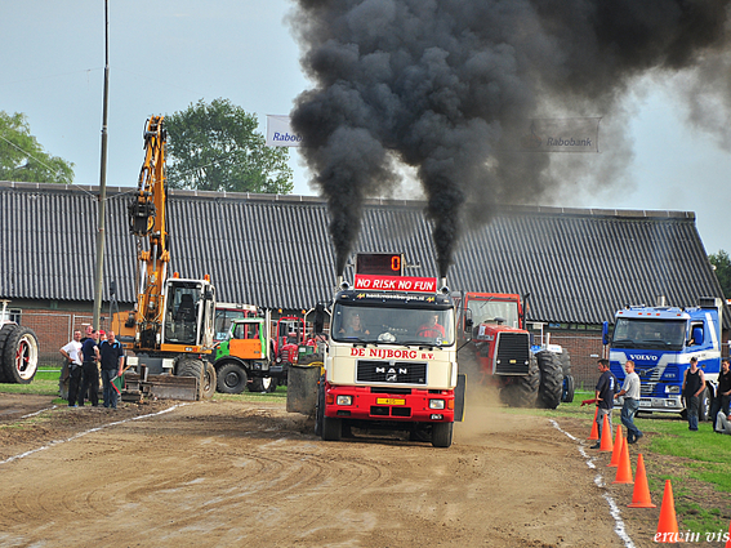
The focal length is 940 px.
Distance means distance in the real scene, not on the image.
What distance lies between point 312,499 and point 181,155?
68.1m

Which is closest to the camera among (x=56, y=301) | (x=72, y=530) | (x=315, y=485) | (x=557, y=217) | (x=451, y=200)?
(x=72, y=530)

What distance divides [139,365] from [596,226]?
30.7 meters

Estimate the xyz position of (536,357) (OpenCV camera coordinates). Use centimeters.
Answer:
(508, 248, 2781)

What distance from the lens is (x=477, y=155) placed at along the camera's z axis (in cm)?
2159

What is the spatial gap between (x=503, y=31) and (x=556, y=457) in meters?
10.8

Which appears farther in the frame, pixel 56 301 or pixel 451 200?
pixel 56 301

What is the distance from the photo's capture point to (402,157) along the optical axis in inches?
887

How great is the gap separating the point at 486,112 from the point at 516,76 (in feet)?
3.50

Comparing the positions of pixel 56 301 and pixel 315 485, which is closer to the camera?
pixel 315 485

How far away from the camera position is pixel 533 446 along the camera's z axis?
56.4ft

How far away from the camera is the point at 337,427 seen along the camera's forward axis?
53.8 feet

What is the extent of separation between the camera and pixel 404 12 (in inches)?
882

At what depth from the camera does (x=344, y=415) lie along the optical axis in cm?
1570

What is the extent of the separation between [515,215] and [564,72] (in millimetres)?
9449

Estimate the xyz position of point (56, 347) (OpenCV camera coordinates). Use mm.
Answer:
(-13323, 3165, 40023)

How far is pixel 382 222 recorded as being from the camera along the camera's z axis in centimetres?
4699

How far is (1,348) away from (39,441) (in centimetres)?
1287

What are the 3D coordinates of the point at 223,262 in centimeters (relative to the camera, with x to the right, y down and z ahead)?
(-668, -55, 4391)

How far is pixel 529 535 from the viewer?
9.28m

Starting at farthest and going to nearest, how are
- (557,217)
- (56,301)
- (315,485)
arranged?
(557,217) → (56,301) → (315,485)

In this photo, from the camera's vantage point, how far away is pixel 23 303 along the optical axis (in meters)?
40.3

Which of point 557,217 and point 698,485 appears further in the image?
point 557,217
